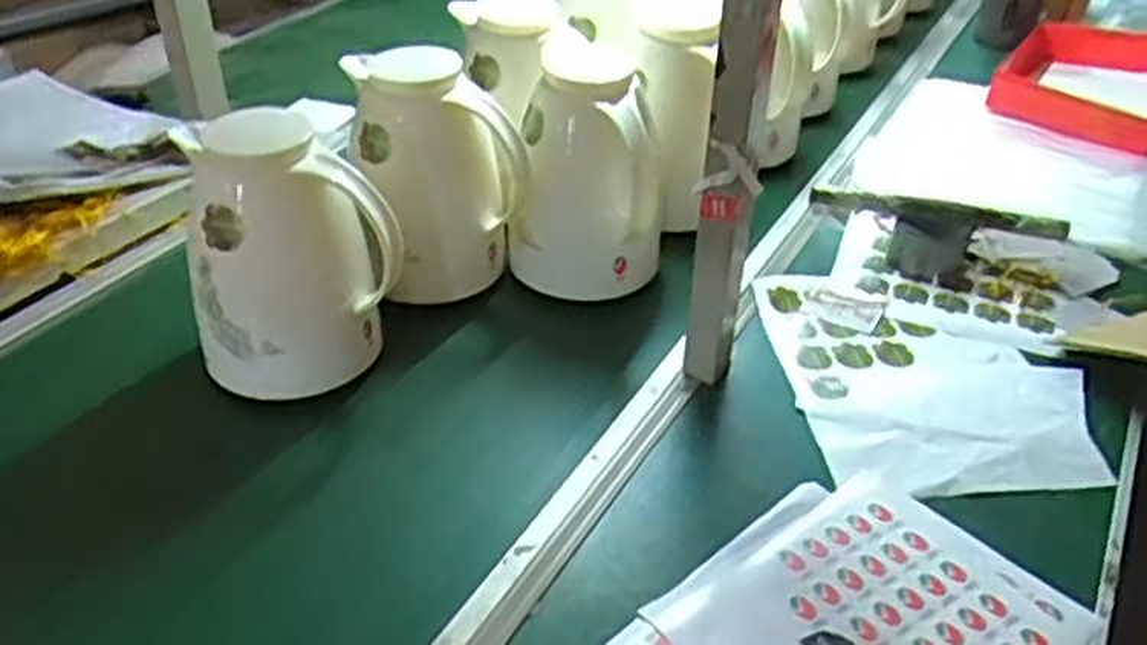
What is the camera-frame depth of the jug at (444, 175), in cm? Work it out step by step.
Edge pixels: (433, 45), (433, 305)
Physical span parallel to the image plane ~ 24.0 cm
Span in the image = 305 - 45 = 260 px
Focal length ~ 1000 px
Distance = focal length * physical span / span in the image = 1000 * 24.0 / 260 = 92.3 cm
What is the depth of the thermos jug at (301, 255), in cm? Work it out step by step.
Edge pixels: (283, 106), (283, 401)
Physical span parallel to the image plane ~ 23.8 cm
Span in the image = 401 - 106 = 295 px
Distance = focal length * physical span / span in the image = 1000 * 23.8 / 295 = 80.7 cm
